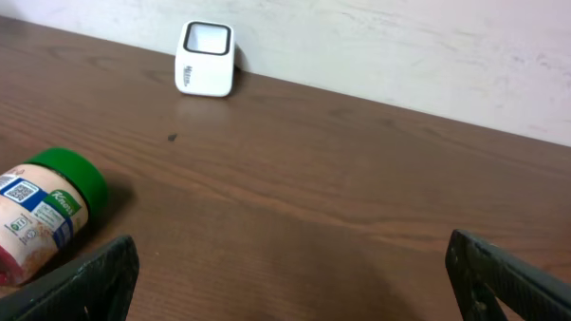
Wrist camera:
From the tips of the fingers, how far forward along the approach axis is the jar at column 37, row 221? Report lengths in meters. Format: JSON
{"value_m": 0.090}

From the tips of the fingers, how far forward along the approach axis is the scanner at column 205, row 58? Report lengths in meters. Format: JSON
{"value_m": 0.409}

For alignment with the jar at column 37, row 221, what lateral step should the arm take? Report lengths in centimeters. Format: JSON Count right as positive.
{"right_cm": -16.5}

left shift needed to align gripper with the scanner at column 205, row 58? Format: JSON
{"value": true}

